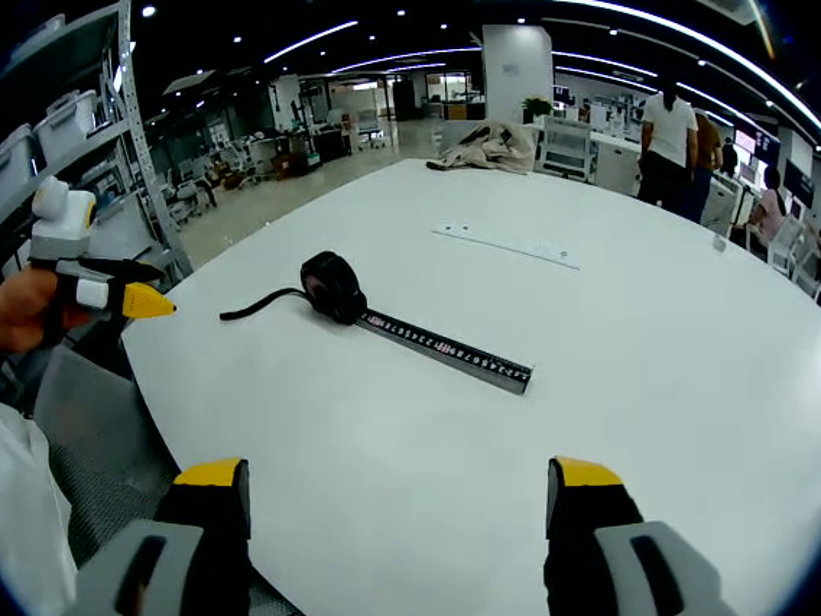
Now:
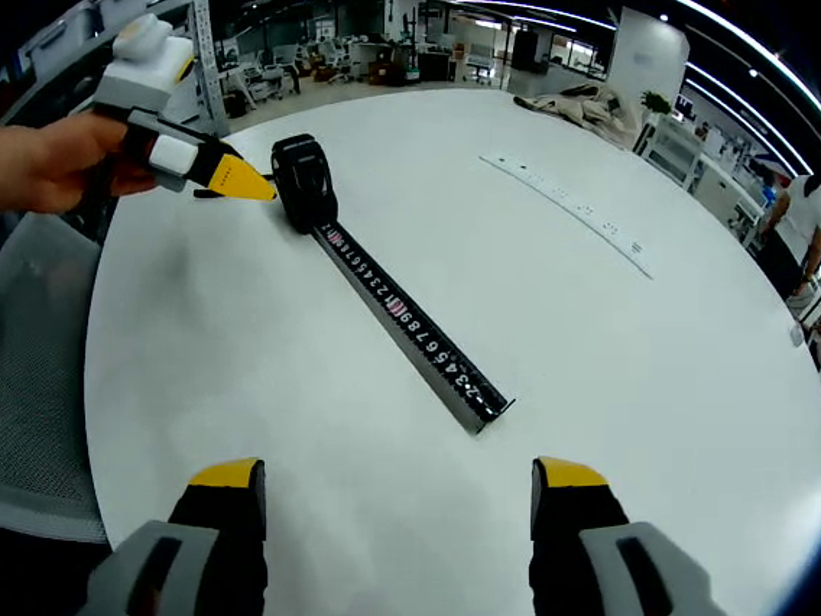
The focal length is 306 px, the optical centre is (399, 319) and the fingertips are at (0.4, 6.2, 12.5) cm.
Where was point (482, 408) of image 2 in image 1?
[521, 377]
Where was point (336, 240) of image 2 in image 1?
[377, 322]
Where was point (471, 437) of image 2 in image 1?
[518, 395]
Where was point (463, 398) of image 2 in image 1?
[507, 377]
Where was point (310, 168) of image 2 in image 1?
[342, 277]
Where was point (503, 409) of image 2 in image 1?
[531, 374]
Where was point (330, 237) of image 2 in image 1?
[372, 322]
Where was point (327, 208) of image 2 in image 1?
[360, 303]
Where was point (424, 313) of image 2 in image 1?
[462, 344]
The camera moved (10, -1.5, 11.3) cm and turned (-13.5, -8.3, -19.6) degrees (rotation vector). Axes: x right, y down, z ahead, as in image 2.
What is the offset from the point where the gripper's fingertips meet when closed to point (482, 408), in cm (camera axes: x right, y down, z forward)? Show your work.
Match in image 1: (521, 377)
Lens distortion: too large to triangulate
Depth by eye: about 17.1 cm
Right of the camera: about 4.9 cm
Down from the camera: about 5.2 cm
From the fingertips = (right, down, depth) - fingertips = (4.9, 5.2, 17.1) - (0.4, 6.2, 12.5) = (4.5, -1.0, 4.6) cm
Between the fingers? no
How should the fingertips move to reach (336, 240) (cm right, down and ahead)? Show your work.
Match in image 1: (377, 322)
Lens distortion: small
Without the rotation = (377, 322) rotated by (13.5, 8.3, 19.6) degrees = (434, 250)
Disparity in x = 434 - 336 = 98 px
Pixels from centre = 434 - 399 = 35 px
Depth = (focal length * move right - pixels from centre * move ahead) / disparity = (306 * 10 - 35 * 11.3) / 98 = (3060 - 395.5) / 98 = 2664.5 / 98 = 27.2 cm
Right of the camera: about -5.9 cm
Down from the camera: about -7.3 cm
From the fingertips = (right, down, depth) - fingertips = (-5.9, -7.3, 27.2) - (0.4, 6.2, 12.5) = (-6.3, -13.5, 14.7) cm
Between the fingers? no
